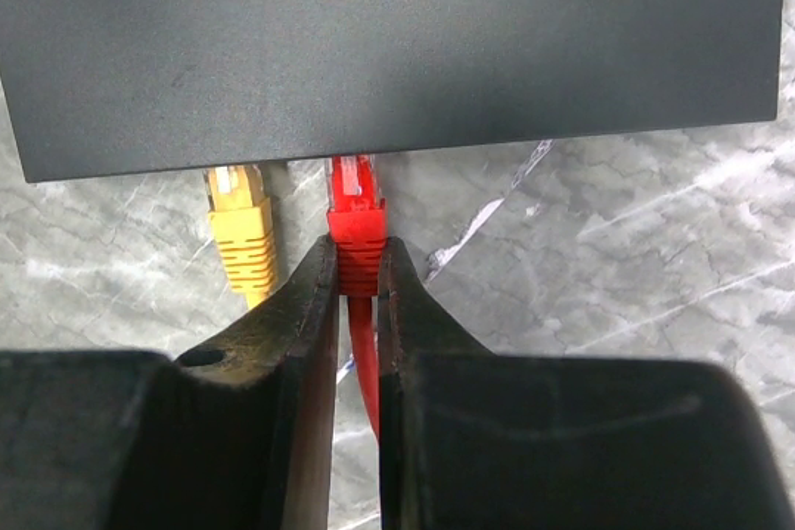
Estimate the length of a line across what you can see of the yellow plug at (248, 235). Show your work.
True size ≈ 1.4 cm
Edges: (215, 239), (273, 233)
Size in pixels = √((273 − 215)² + (239 − 233)²) = 58 px
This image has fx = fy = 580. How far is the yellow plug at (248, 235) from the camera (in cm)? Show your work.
Depth = focal length × true size ÷ size in pixels = 580 × 1.4 ÷ 58 = 14.0 cm
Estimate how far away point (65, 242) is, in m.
0.16
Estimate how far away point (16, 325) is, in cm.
16.7
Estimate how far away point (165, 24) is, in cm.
11.7
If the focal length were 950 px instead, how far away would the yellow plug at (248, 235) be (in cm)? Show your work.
Depth = focal length × true size ÷ size in pixels = 950 × 1.4 ÷ 58 = 22.9 cm
